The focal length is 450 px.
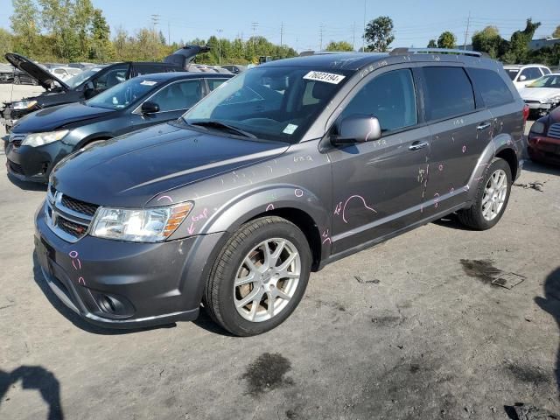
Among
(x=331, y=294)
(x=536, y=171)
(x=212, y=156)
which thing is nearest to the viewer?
(x=212, y=156)

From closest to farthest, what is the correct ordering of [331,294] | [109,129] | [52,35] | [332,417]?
[332,417] → [331,294] → [109,129] → [52,35]

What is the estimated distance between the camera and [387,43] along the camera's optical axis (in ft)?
248

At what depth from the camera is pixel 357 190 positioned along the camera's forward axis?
11.0ft

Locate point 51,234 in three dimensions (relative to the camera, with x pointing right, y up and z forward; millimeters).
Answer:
(-1438, -157, 2850)

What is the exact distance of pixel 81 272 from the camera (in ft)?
8.34

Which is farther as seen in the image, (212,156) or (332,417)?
(212,156)

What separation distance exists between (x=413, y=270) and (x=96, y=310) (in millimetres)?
2638

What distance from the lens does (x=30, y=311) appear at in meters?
3.31

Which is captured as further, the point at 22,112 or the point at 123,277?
the point at 22,112

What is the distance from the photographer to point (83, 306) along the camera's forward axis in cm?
266

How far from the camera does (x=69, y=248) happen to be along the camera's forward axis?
2.62 metres

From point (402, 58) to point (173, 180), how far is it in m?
2.29

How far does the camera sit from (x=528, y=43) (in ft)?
164

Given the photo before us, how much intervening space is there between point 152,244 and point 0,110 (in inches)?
390

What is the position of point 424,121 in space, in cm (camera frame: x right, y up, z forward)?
(123, 76, 387)

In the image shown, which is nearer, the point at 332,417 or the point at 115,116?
the point at 332,417

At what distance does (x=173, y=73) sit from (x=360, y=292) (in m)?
4.91

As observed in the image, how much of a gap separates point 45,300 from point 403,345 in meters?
2.64

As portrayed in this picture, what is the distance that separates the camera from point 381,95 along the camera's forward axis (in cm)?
357

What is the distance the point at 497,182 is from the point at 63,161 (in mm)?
4255

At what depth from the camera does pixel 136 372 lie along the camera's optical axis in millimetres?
2691

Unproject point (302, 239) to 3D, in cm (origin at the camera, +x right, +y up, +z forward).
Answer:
(15, -20, 309)
